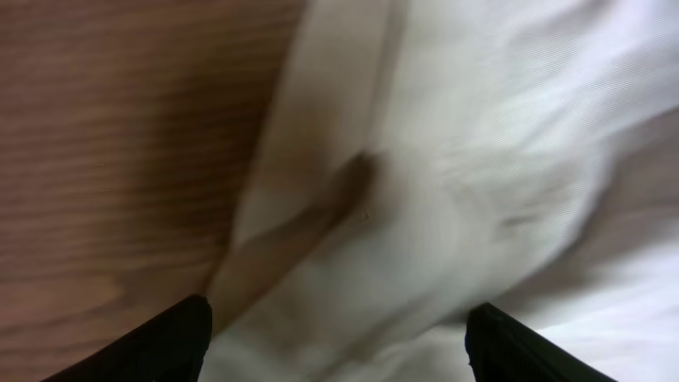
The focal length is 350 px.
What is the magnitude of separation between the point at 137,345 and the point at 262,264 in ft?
0.177

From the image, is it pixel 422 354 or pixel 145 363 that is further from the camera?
pixel 422 354

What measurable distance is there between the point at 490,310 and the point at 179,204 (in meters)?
0.097

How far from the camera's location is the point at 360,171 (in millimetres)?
108

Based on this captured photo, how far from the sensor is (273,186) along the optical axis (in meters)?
0.110

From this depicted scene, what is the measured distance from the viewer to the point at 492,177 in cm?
10.7

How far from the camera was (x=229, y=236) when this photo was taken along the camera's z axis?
115mm

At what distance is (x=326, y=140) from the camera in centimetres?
10.6

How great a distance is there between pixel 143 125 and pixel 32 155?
39 mm

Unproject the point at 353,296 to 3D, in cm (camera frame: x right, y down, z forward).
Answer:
(0.4, 3.6, 11.8)

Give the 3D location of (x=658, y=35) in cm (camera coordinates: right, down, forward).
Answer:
(9.0, -4.4, 9.7)

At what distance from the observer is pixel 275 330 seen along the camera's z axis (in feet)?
0.402

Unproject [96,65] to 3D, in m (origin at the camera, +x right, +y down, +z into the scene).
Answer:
(-0.074, -0.038, 0.103)

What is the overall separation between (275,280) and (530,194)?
3.47 inches

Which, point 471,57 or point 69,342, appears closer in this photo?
point 471,57

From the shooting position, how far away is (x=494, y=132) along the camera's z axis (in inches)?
4.10

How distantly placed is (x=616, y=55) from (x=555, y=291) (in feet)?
0.247

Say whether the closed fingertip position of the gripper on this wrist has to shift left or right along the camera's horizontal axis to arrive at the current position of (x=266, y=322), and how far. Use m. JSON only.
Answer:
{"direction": "left", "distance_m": 0.025}

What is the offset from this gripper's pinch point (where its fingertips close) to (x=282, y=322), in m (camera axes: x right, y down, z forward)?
(-0.020, 0.012, 0.026)

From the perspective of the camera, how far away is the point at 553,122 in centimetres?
10.3

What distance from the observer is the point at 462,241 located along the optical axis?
0.113m

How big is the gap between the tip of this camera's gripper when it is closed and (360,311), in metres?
0.027

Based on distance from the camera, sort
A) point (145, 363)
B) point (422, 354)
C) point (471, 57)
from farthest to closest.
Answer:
point (422, 354) > point (471, 57) > point (145, 363)

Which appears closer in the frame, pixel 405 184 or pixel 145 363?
pixel 145 363

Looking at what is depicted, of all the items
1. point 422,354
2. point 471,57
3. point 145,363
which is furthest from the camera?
point 422,354

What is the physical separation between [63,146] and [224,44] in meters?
0.063

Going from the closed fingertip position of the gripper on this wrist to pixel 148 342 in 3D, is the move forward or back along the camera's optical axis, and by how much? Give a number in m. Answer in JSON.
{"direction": "back", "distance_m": 0.029}
